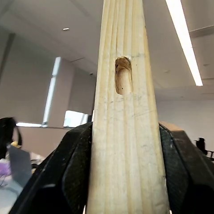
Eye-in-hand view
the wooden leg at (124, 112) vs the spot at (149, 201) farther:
wooden leg at (124, 112)
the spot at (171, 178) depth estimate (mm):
58
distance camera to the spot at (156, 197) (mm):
59
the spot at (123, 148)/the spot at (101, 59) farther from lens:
spot at (101, 59)
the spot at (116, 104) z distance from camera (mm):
84
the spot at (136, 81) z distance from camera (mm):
88
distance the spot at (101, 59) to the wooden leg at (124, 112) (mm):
47
